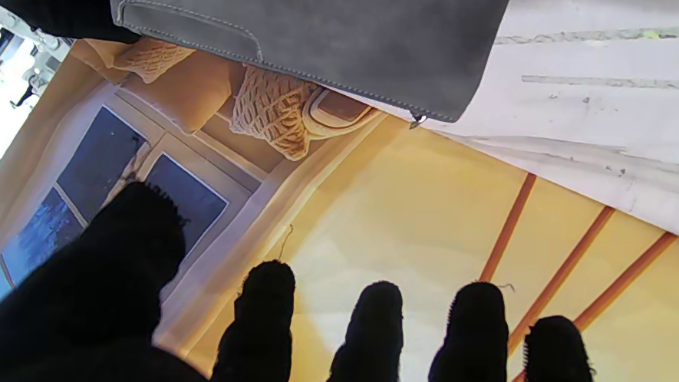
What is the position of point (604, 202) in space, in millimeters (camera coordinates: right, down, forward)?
(311, 15, 512)

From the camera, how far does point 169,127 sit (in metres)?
0.865

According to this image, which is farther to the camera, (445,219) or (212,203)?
(212,203)

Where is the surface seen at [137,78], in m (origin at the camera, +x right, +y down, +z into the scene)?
(-0.494, -0.274, 1.013)

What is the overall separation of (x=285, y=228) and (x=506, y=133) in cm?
32.0

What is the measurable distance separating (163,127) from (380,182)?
1.706 ft

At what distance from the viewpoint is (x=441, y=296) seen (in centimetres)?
49.7

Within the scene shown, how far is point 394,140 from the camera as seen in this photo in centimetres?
63.5

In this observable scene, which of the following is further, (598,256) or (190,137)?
(190,137)

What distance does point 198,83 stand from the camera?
2.949ft

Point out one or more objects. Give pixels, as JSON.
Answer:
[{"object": "pouch", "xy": [333, 8]}]

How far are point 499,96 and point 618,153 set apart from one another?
118 mm

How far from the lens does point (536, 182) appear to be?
1.805ft

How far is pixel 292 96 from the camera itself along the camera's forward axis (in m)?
0.766

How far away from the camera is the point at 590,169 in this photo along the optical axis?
46.4 cm

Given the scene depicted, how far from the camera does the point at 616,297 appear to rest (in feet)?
1.500

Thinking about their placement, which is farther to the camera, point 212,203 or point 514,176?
point 212,203

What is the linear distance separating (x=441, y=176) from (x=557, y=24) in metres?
0.296
